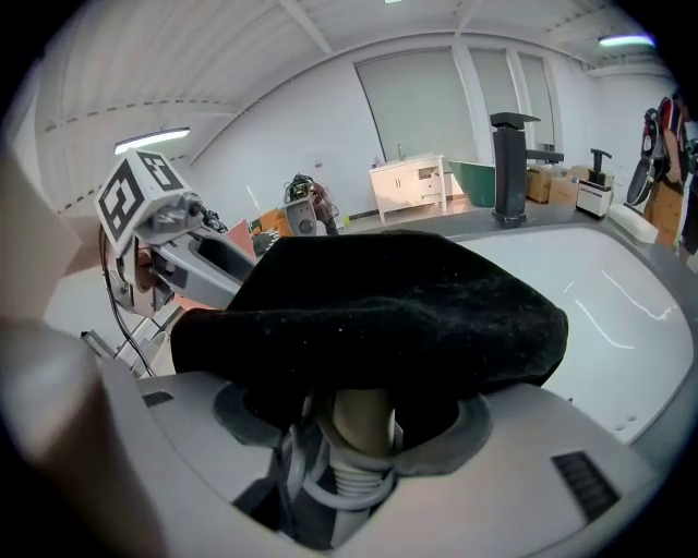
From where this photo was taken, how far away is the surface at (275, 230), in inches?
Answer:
107.1 in.
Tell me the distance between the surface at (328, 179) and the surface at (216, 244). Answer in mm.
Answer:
2917 mm.
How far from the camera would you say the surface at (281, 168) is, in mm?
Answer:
2594 mm.
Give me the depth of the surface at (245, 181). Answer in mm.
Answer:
2820 mm.
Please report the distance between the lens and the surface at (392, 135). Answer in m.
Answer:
2.099 m.
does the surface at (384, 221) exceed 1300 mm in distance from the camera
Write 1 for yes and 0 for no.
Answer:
1
